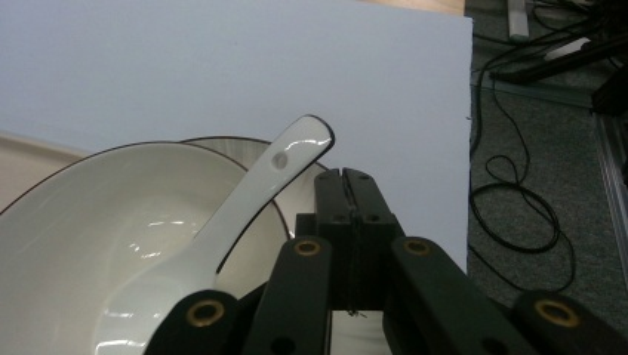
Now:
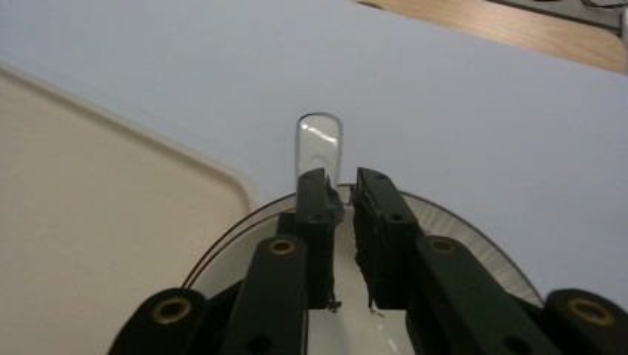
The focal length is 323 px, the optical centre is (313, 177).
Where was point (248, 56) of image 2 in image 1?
[104, 43]
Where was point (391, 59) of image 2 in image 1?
[250, 27]
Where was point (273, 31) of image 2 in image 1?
[130, 16]
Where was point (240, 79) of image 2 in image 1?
[96, 65]
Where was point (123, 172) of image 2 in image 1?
out of view
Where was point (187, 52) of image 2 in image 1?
[35, 46]
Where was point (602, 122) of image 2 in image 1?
[438, 57]
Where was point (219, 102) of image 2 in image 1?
[74, 91]
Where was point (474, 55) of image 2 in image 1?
[328, 14]
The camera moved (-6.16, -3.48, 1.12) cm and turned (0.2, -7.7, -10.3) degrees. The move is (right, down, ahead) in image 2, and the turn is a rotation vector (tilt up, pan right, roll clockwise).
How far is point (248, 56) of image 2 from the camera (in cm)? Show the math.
In image 1: (104, 43)
Lens distortion: small
Corrected for the turn = (104, 43) rotated by (-0.2, 7.7, 10.3) degrees = (186, 24)
Parallax in x = 186 - 248 = -62 px
Pixels from centre = 186 - 313 = -127 px
Depth = (focal length · move right - pixels from centre · move ahead) / parallax = (323 · (-6.16) - (-127) · 1.12) / (-62) = (-1989.68 - (-142.24)) / (-62) = -1847.44 / (-62) = 29.8 cm
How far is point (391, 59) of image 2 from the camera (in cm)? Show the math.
In image 1: (250, 27)
Lens distortion: small
Corrected for the turn = (250, 27) rotated by (-0.2, 7.7, 10.3) degrees = (321, 25)
Parallax in x = 321 - 391 = -70 px
Pixels from centre = 321 - 313 = 8 px
Depth = (focal length · move right - pixels from centre · move ahead) / parallax = (323 · (-6.16) - 8 · 1.12) / (-70) = (-1989.68 - 8.96) / (-70) = -1998.64 / (-70) = 28.6 cm
